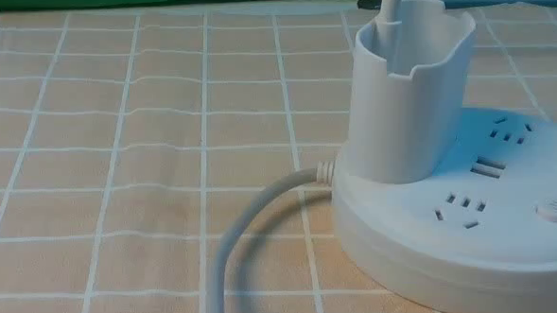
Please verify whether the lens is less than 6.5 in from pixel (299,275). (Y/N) N
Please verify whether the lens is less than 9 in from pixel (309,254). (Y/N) N
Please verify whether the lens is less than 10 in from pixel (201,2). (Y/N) N
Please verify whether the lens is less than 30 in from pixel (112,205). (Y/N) Y
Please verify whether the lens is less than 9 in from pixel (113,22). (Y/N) N
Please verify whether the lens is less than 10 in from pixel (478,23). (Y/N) N
